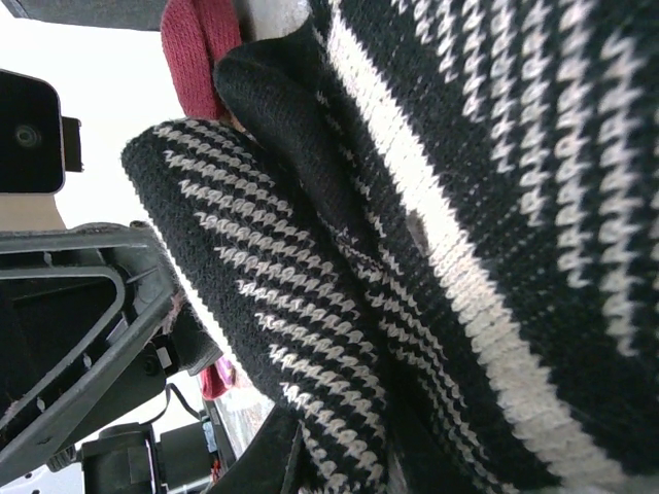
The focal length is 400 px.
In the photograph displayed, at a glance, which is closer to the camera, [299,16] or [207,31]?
[299,16]

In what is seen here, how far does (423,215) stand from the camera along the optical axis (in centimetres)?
7.1

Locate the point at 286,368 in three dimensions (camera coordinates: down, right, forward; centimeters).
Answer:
(2.1, -0.8, 6.9)

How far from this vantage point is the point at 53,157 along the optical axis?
0.159 m

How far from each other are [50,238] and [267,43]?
0.070 m

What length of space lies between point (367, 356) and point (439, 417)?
21 mm

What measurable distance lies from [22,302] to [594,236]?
13.7 cm

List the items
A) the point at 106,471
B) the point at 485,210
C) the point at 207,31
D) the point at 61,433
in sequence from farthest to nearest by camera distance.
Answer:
the point at 106,471, the point at 207,31, the point at 61,433, the point at 485,210

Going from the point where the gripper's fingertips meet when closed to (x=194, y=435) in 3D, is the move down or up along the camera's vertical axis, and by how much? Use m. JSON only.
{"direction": "down", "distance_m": 0.186}

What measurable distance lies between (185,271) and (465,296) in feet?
0.162

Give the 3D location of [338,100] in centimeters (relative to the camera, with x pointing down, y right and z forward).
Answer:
(-3.1, 0.1, 8.5)

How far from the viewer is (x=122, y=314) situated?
0.088m

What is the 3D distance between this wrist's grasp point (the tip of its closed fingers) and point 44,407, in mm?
72

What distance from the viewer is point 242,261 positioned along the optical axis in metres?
0.072

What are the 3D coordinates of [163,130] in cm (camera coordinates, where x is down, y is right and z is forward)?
(-2.3, -3.3, 7.7)

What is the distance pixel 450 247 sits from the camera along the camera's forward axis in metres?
0.067

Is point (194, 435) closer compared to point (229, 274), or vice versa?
point (229, 274)

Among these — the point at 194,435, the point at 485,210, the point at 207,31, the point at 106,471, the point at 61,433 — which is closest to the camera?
the point at 485,210

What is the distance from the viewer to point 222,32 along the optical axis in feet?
0.486

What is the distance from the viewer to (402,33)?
6.5cm

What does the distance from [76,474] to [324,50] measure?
48.5 cm

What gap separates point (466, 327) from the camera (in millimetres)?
67

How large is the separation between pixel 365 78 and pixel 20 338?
0.111 metres

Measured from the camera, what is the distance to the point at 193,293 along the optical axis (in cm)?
7.4

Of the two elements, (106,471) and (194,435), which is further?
(194,435)

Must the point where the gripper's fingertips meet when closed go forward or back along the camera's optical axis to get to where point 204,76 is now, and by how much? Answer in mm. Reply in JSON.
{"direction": "forward", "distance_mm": 54}

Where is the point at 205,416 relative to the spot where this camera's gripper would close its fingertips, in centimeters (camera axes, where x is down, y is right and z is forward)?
(17.5, -16.1, 40.2)
